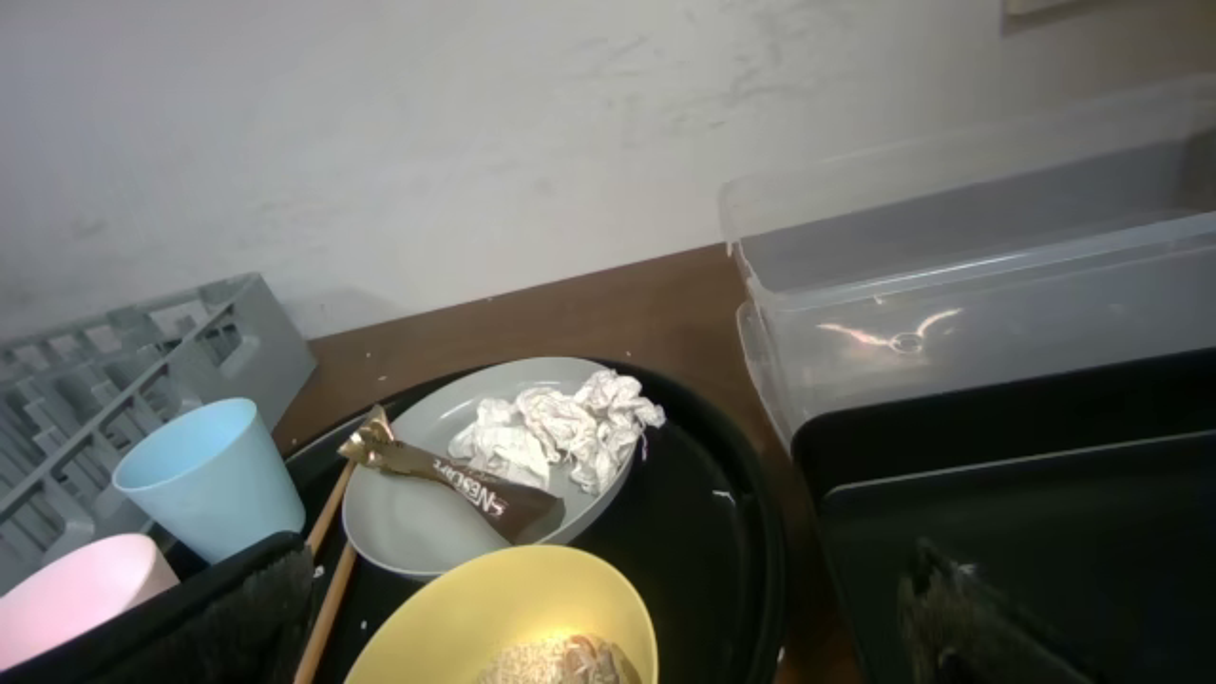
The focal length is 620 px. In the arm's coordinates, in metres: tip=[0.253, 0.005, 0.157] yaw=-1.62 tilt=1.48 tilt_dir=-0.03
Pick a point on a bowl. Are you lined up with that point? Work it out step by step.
Bowl: pixel (504, 618)
Spot straight below the gripper: below the image
Gap right in the image ~ -0.083 m
Gap up in the image ~ 0.109 m
Image right, in the arm's axes = (cos(yaw), sin(yaw)) = (cos(-1.62), sin(-1.62)) = (-0.049, -0.999)
Image up, in the arm's axes = (-sin(yaw), cos(yaw)) = (0.999, -0.049)
Move = gap right * image right + gap up * image up = -0.083 * (-0.049, -0.999) + 0.109 * (0.999, -0.049) = (0.113, 0.078) m
Target = tip + move = (0.253, 0.005) + (0.113, 0.078) = (0.366, 0.083) m
Length of the move = sqrt(0.113**2 + 0.078**2) = 0.137 m
Lined up (within 0.02 m)? 0.137 >= 0.02, so no
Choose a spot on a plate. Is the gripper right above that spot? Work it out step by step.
Plate: pixel (428, 523)
Spot straight below the gripper: below the image
Gap right in the image ~ -0.149 m
Gap up in the image ~ 0.195 m
Image right, in the arm's axes = (cos(yaw), sin(yaw)) = (cos(-1.62), sin(-1.62)) = (-0.049, -0.999)
Image up, in the arm's axes = (-sin(yaw), cos(yaw)) = (0.999, -0.049)
Move = gap right * image right + gap up * image up = -0.149 * (-0.049, -0.999) + 0.195 * (0.999, -0.049) = (0.202, 0.139) m
Target = tip + move = (0.253, 0.005) + (0.202, 0.139) = (0.455, 0.144) m
Length of the move = sqrt(0.202**2 + 0.139**2) = 0.245 m
Lined up (within 0.02 m)? 0.245 >= 0.02, so no
